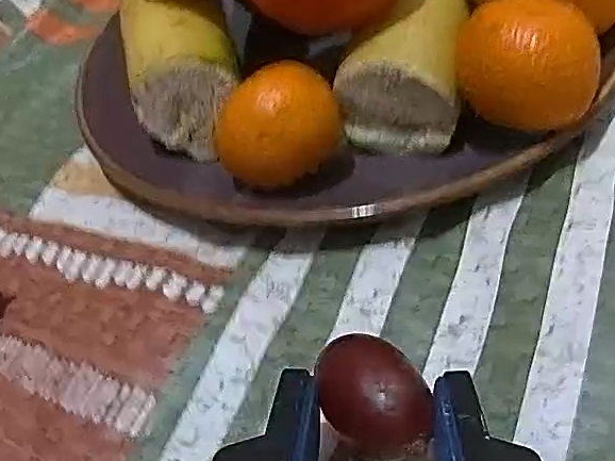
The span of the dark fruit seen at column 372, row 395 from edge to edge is 2cm.
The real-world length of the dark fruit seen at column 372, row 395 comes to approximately 3cm.
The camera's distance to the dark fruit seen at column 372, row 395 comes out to 12cm.
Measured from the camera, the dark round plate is 17cm away.
